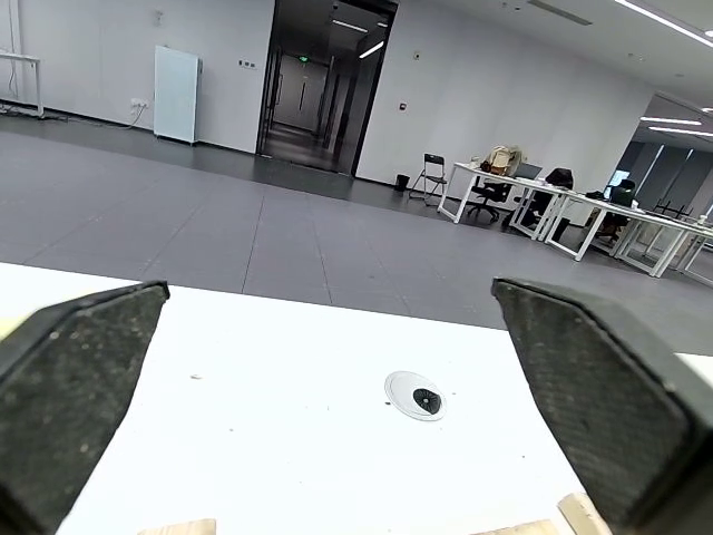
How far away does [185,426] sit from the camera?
0.233 m

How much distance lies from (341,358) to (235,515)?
16.7cm

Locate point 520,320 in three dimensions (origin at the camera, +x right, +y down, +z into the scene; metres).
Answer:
(0.043, 0.011, 0.083)

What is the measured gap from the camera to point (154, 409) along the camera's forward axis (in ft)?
0.783

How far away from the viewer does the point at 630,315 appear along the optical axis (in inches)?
2.44

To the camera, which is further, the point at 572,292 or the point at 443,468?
the point at 443,468

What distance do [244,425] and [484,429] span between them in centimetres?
20.5

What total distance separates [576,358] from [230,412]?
24.3cm

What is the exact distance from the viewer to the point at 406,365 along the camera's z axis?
355 mm

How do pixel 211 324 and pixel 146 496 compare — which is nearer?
pixel 146 496

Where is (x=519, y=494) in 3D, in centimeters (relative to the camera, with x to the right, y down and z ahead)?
(12.6, 16.0, 24.8)

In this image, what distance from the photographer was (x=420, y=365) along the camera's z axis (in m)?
0.361

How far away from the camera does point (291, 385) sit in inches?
11.41

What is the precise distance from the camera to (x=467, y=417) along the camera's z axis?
307 mm

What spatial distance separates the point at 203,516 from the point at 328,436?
9.3 centimetres

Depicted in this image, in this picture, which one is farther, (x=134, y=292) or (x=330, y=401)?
(x=330, y=401)

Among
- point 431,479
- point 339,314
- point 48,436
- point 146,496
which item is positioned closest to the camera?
point 48,436

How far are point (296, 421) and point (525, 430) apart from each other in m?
0.210

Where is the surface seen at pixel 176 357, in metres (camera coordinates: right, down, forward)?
(-0.145, 0.069, 0.288)

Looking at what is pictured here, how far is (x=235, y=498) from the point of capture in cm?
19.9

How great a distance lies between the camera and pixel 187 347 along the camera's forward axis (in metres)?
0.301

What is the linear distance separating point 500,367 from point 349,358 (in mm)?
186

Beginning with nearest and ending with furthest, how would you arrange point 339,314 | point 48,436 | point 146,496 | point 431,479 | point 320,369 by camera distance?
point 48,436, point 146,496, point 431,479, point 320,369, point 339,314
